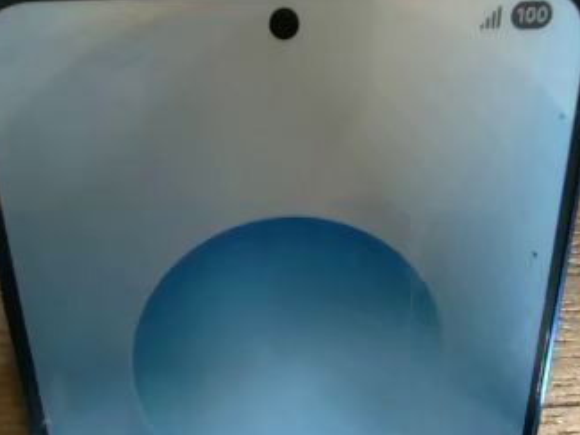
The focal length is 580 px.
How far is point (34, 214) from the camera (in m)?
0.075
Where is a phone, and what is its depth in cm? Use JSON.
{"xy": [277, 148], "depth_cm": 7.2}
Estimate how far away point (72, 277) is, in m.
0.078
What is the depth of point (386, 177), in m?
0.074
